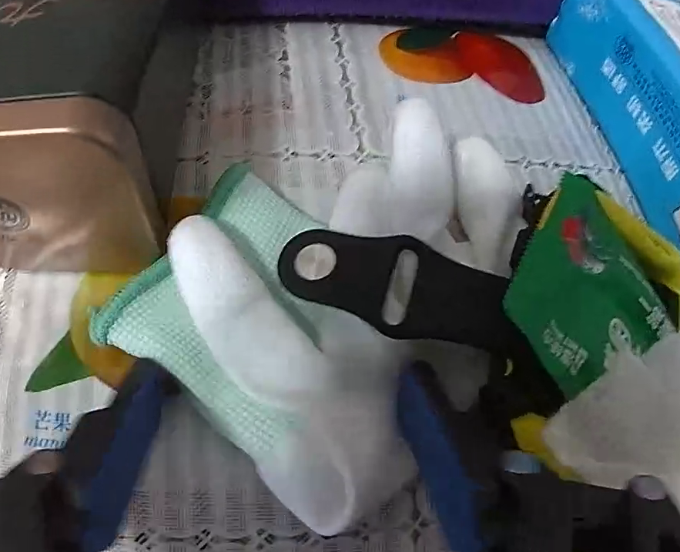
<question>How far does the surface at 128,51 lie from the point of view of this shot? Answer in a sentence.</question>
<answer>Relative to the camera, the surface at 128,51 sits at a depth of 3.6 inches.</answer>
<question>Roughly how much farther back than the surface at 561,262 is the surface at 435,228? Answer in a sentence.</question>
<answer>Subtracting the depth of the surface at 561,262 from that of the surface at 435,228 gives 1.0 inches.</answer>
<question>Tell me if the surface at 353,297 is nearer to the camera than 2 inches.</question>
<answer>no</answer>
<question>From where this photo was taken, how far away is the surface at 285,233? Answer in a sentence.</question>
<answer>Looking through the camera, the surface at 285,233 is about 5.1 inches away.</answer>
